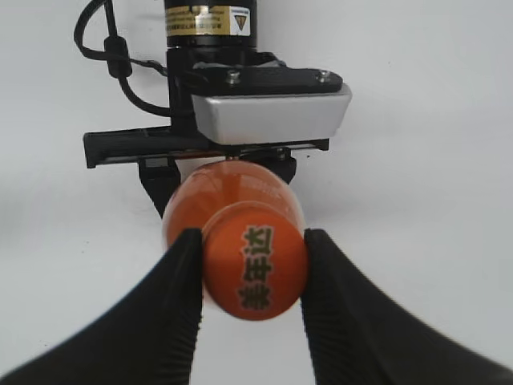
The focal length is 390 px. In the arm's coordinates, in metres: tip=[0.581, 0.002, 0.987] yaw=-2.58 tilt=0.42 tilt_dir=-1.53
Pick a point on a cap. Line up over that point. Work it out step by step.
Cap: at (255, 271)
Spot straight below the gripper: (255, 262)
Gap right in the picture ≈ -0.003 m
Gap up in the picture ≈ 0.002 m
Picture right, in the arm's axes = (cos(yaw), sin(yaw)) = (cos(-2.58), sin(-2.58)) = (-0.846, -0.533)
Picture up, in the arm's axes = (-sin(yaw), cos(yaw)) = (0.533, -0.846)
Move = gap right * picture right + gap up * picture up = -0.003 * (-0.846, -0.533) + 0.002 * (0.533, -0.846) = (0.004, 0.000) m
Goal = tip + move = (0.581, 0.002) + (0.004, 0.000) = (0.585, 0.002) m
Length of the move = sqrt(0.004^2 + 0.000^2) = 0.004 m
Lined up to begin with (within 0.02 m)? 0.004 < 0.02, so yes
